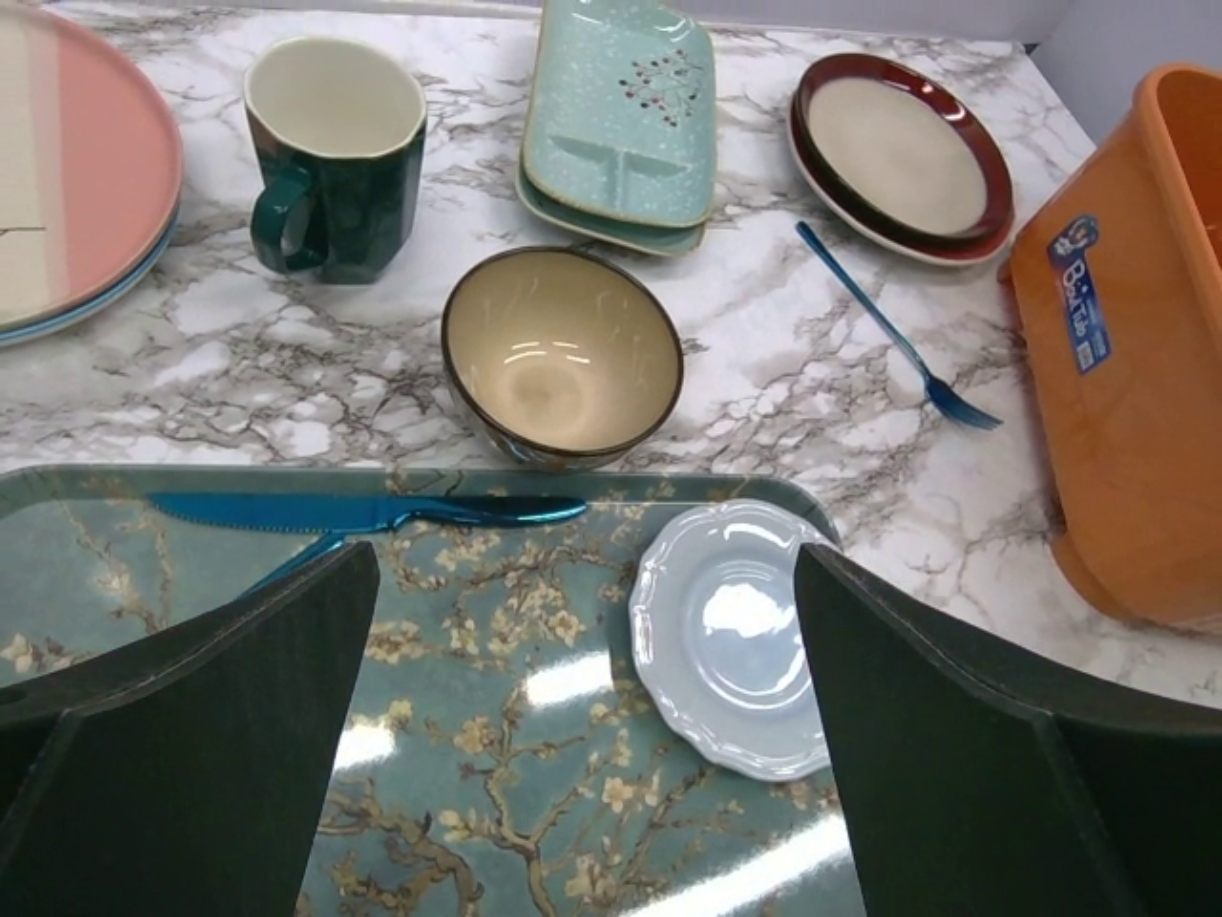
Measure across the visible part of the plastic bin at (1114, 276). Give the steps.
Real span: about 32.8 cm
Opposite edges: (1111, 136), (1111, 614)
Span in the image = 614 - 136 = 478 px
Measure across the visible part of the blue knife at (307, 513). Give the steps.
Real span: about 20.3 cm
Opposite edges: (163, 511), (573, 517)
Span in the image = sqrt((573 - 163)^2 + (517 - 511)^2) = 410 px
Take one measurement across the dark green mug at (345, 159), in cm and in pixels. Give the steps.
Real span: about 7.6 cm
Opposite edges: (258, 159), (421, 159)
Span in the image = 421 - 258 = 163 px
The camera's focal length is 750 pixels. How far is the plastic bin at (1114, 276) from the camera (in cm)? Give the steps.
Depth = focal length * real span / span in the image = 750 * 32.8 / 478 = 51.5 cm
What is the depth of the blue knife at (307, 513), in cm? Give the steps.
Depth = focal length * real span / span in the image = 750 * 20.3 / 410 = 37.1 cm
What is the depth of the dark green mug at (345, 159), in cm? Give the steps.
Depth = focal length * real span / span in the image = 750 * 7.6 / 163 = 35.0 cm
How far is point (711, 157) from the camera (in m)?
0.535
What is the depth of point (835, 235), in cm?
59.2
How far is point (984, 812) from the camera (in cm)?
7.4
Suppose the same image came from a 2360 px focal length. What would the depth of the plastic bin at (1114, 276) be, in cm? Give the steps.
Depth = focal length * real span / span in the image = 2360 * 32.8 / 478 = 161.9 cm
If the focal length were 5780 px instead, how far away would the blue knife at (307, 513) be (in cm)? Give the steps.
Depth = focal length * real span / span in the image = 5780 * 20.3 / 410 = 286.2 cm
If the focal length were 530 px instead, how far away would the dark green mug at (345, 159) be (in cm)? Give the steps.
Depth = focal length * real span / span in the image = 530 * 7.6 / 163 = 24.7 cm
